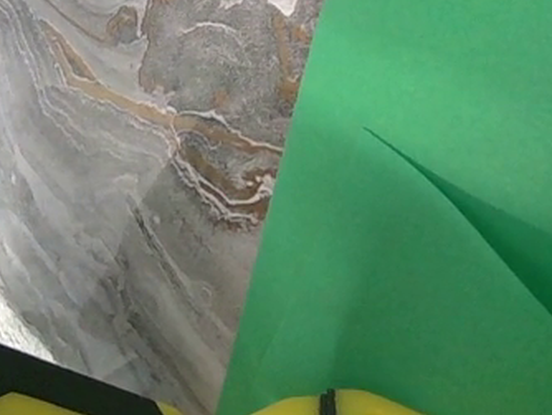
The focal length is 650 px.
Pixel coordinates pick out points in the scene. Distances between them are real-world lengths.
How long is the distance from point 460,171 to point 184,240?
56 mm

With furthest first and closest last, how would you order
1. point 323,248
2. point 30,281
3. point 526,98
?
point 30,281
point 323,248
point 526,98

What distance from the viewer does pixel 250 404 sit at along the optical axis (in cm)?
10.9

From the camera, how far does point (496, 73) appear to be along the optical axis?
7.1 centimetres

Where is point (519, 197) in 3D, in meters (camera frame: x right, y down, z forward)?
(0.028, -0.001, 0.072)

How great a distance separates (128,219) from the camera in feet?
0.414

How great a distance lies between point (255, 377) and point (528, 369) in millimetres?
48

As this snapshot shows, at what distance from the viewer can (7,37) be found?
0.145 m

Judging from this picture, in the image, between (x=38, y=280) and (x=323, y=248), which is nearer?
(x=323, y=248)

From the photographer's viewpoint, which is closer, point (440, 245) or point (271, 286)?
point (440, 245)

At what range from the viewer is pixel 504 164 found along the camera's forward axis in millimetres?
72

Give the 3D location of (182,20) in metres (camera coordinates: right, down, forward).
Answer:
(-0.015, -0.031, 0.106)

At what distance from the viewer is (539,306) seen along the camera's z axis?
0.235ft

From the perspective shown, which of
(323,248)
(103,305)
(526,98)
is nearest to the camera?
(526,98)

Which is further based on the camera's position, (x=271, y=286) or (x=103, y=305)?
(x=103, y=305)

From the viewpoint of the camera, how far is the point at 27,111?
0.477 feet

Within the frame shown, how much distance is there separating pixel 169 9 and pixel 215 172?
2.8cm

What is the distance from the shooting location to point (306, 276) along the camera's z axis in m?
0.096

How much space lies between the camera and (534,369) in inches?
2.86

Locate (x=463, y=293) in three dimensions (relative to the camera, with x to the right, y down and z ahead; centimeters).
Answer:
(2.3, 1.1, 7.8)

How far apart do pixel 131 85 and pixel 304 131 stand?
4.2cm

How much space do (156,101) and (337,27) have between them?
4.1cm

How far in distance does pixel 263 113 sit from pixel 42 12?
0.064 m
